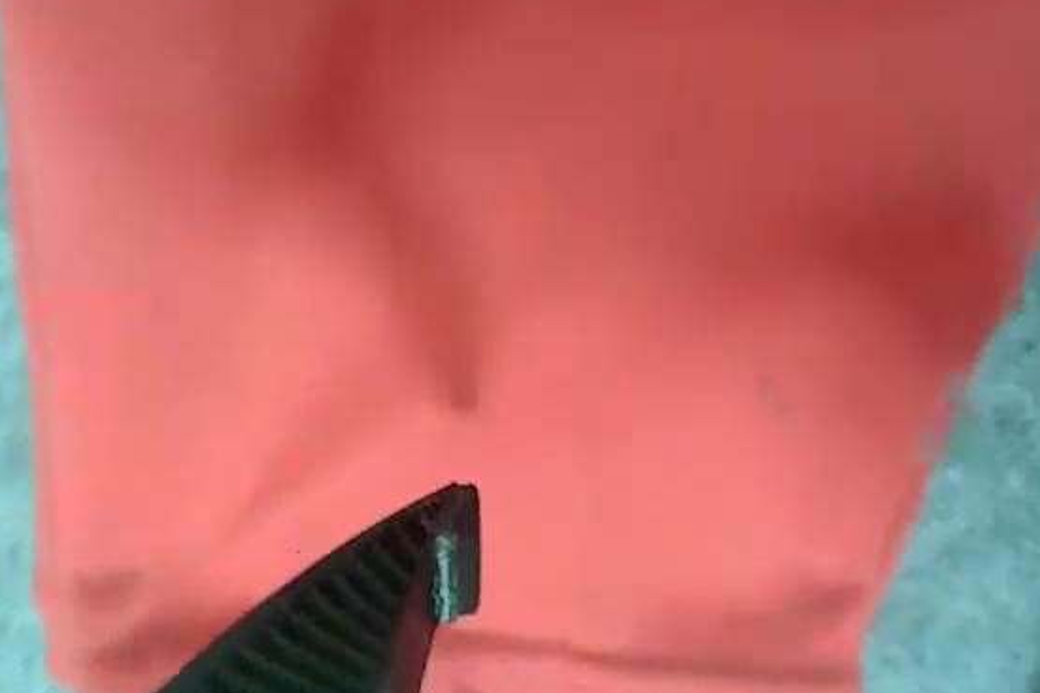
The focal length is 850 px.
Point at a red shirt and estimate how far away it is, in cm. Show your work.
Position in the image: (472, 257)
Endpoints: (33, 371), (967, 371)
Apparent size = 967 − 33 = 934 px
Actual size ≈ 17.1 cm
Depth = focal length × actual size / apparent size = 850 × 17.1 / 934 = 15.6 cm
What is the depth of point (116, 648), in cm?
18.7
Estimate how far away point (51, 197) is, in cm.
14.3
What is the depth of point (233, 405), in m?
0.160
